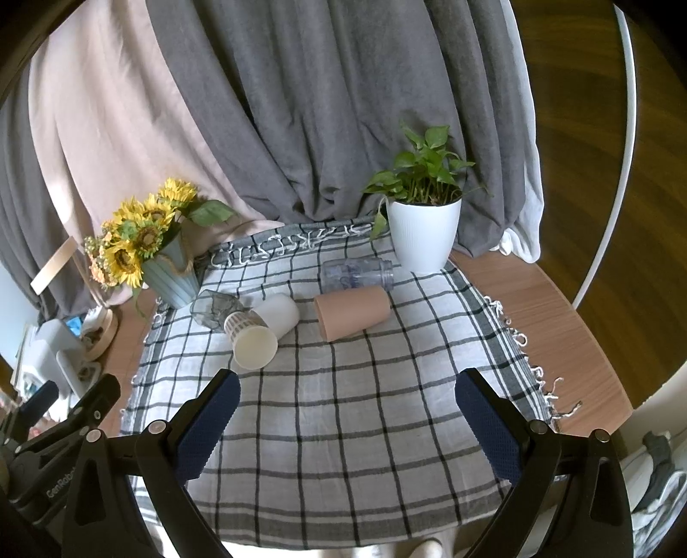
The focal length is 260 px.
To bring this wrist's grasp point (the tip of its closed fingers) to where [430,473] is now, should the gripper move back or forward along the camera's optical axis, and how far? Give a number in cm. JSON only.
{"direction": "forward", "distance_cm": 11.9}

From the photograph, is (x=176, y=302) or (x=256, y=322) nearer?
(x=256, y=322)

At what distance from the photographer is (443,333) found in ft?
1.294

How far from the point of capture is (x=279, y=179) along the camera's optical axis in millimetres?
508

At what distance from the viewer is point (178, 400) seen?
35.8 cm

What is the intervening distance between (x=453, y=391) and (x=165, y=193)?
611 millimetres

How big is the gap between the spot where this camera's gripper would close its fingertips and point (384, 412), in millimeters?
228

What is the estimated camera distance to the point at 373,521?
215 millimetres

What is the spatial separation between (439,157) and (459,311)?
25.2 centimetres

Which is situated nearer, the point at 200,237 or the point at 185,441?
the point at 185,441

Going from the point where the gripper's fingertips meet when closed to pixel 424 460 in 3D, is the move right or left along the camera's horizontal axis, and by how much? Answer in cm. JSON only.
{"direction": "right", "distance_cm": 9.2}

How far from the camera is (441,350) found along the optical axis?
0.373 m

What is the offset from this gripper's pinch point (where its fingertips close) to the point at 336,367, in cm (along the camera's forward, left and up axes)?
(25.2, 1.7, -7.1)

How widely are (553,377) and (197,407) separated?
0.441 m

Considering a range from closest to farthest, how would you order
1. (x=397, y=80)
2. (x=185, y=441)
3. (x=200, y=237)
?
(x=185, y=441) < (x=397, y=80) < (x=200, y=237)

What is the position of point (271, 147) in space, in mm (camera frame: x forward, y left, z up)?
(459, 154, 299)

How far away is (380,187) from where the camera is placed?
41.1cm

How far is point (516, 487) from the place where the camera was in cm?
4.1

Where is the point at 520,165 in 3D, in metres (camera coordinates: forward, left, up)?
(0.376, -0.328, 0.245)

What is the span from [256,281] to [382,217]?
0.304m

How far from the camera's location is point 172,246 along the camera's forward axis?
0.444 m

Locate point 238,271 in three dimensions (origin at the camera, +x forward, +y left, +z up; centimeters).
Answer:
(59.5, 26.0, 5.5)

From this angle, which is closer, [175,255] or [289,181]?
[175,255]

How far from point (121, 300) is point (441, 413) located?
0.885 m

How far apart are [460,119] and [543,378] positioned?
1.537 feet

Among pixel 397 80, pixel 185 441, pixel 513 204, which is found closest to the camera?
pixel 185 441

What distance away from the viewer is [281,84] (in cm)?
37.5
